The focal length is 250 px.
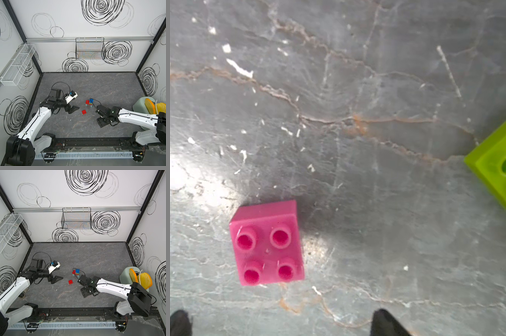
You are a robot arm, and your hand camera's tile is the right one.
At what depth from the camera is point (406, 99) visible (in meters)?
0.13

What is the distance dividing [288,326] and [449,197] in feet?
0.36

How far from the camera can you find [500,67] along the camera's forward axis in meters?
0.13

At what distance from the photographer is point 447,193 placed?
0.462ft

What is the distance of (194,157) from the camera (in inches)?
4.59

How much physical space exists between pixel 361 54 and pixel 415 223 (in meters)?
0.08

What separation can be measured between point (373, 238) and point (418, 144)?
0.164 ft

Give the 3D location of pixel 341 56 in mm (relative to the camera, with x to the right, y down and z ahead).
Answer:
(0, -47, 119)

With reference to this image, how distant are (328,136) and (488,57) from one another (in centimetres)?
7.6

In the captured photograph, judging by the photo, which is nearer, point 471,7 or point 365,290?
point 471,7

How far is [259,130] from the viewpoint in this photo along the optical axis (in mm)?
120

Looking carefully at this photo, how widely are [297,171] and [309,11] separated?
2.69 inches

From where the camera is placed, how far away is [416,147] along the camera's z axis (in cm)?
13.4

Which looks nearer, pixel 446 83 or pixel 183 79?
pixel 183 79

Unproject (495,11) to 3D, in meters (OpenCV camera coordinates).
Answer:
(0.065, -0.062, 0.127)

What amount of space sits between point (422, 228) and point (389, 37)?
0.09 metres

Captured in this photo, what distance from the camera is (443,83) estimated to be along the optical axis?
129 mm

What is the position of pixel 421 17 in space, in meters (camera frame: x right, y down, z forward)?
(0.034, -0.061, 0.122)

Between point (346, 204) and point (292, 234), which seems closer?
point (292, 234)

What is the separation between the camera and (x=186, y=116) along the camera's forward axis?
112mm

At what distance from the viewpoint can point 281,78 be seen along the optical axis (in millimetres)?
117
